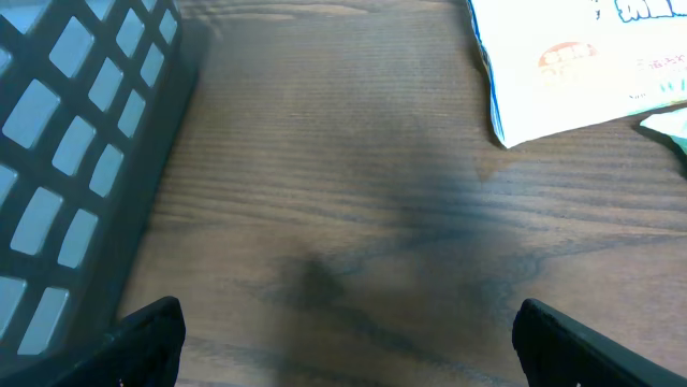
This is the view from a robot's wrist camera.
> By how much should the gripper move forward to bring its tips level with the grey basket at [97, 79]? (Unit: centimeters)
10 cm
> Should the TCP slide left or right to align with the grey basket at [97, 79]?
left
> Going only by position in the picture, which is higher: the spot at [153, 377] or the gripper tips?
the gripper tips
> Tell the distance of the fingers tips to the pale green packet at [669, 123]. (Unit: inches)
8 in
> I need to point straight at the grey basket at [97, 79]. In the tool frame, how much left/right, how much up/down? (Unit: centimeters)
left 12 cm / up 5 cm
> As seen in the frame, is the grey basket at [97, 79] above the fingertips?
yes
